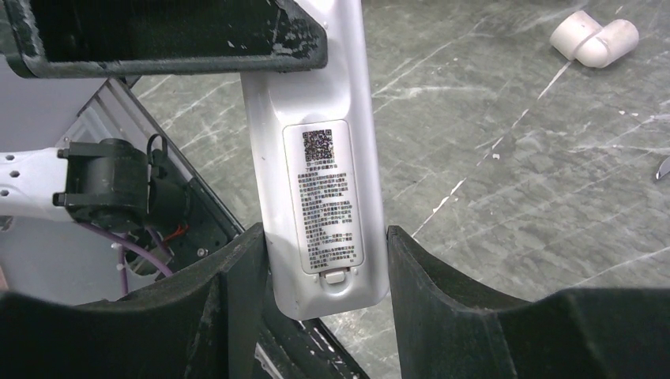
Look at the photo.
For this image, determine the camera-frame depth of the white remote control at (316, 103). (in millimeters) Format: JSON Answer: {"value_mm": 122}
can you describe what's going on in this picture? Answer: two dark gripper fingers at the bottom are on either side of a long white object with a label full of small print and a square code. behind it is a grey marbled surface with a small white piece near the top right. on the left there's a white and black jointed part with some cables, and a dark frame-like object pokes in at the top.
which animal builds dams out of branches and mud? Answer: a beaver
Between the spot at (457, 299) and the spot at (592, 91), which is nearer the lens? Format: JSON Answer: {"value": "spot at (457, 299)"}
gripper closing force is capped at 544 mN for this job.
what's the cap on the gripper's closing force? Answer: 544 mN
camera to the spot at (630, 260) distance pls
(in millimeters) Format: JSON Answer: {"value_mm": 299}
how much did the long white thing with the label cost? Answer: i can't tell its price from a photo.
